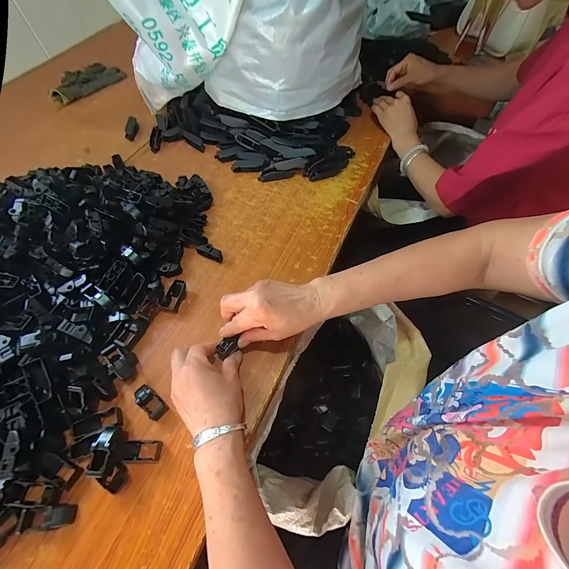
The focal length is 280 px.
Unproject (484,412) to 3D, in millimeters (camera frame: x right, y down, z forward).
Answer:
(164, 105, 219)

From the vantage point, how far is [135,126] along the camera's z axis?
67.9 centimetres

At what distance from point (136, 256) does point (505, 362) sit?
485mm

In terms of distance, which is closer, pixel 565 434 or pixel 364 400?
pixel 565 434

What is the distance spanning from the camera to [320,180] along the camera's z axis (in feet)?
1.914

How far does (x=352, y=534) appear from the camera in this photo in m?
0.336

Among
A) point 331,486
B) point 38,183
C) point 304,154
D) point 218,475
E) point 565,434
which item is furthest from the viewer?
point 304,154

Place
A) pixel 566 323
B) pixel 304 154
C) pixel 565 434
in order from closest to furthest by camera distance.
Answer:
pixel 565 434 < pixel 566 323 < pixel 304 154

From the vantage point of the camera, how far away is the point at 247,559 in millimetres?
224

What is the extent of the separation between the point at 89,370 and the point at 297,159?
50.6 cm

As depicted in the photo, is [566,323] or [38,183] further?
[38,183]

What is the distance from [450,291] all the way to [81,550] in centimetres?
51.6

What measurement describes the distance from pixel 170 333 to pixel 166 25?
486mm

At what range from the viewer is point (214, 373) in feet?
1.067

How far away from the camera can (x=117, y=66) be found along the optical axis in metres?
0.825

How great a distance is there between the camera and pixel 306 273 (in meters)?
0.471

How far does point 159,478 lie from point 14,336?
27.1cm

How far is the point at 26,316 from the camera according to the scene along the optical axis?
0.395 m

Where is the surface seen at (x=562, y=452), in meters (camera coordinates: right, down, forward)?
(0.174, 0.106, 0.165)

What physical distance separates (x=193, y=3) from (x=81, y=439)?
0.665 m

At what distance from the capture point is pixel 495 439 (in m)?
0.199

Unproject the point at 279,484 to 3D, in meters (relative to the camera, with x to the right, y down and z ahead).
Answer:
(-0.006, 0.268, 0.359)
